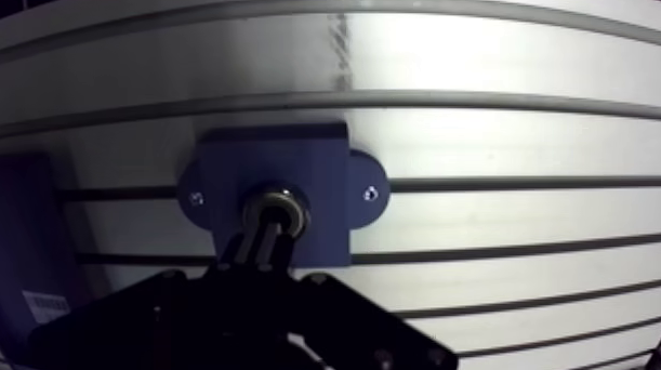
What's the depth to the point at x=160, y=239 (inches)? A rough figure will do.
10
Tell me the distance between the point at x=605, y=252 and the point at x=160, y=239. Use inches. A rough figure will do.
12
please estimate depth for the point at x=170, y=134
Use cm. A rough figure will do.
22
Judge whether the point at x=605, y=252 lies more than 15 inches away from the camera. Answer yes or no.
no
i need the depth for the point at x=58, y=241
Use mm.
242
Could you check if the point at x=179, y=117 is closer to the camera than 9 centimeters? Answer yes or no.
no
